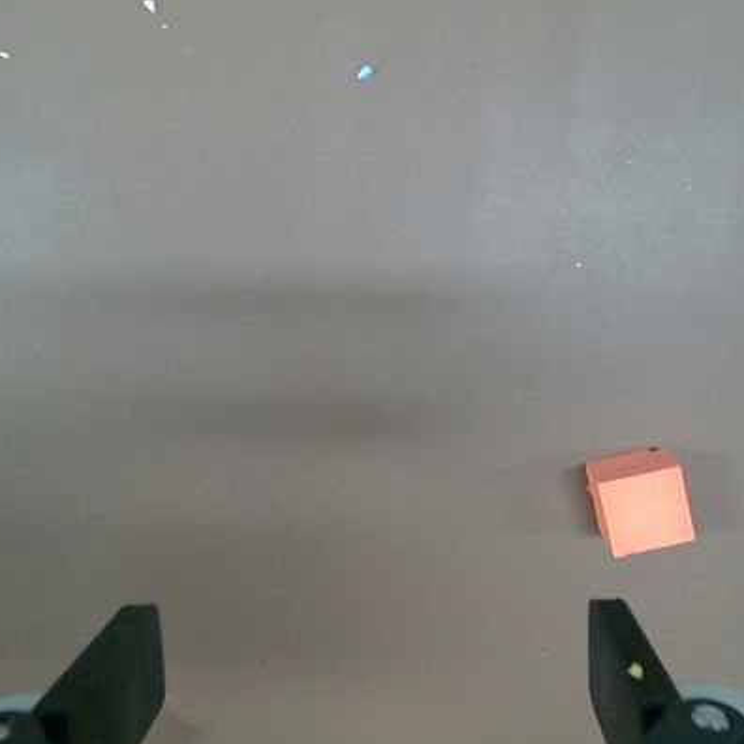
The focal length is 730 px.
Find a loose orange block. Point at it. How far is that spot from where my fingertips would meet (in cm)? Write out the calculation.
Where the fingertips would meet: pixel (377, 611), depth ~ 16.4 cm
Loose orange block: pixel (639, 504), depth ~ 53.0 cm
Forward = object depth - fingertip depth = 53.0 - 16.4 = 36.6 cm
Right of the fingertips ~ 16.7 cm
Down from the fingertips ~ 5.5 cm
Total distance = sqrt(forward**2 + right**2 + down**2) = sqrt(36.6**2 + 16.7**2 + 5.5**2) = 40.6 cm
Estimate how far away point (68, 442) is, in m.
0.617
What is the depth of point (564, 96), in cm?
55.0
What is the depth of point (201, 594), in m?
0.627
